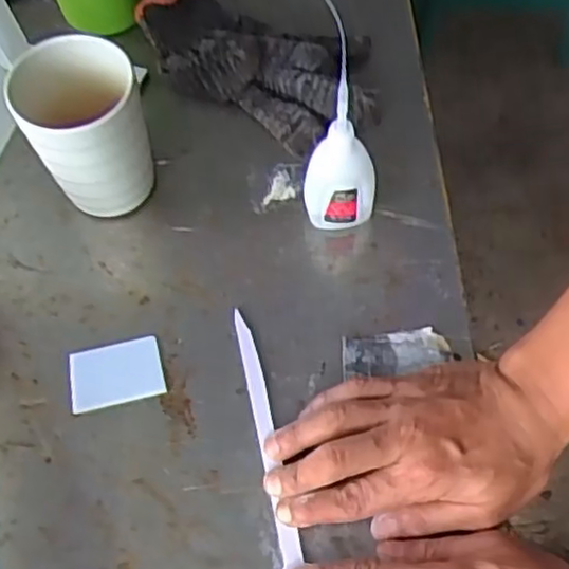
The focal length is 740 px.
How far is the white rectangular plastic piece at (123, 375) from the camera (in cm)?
44.6
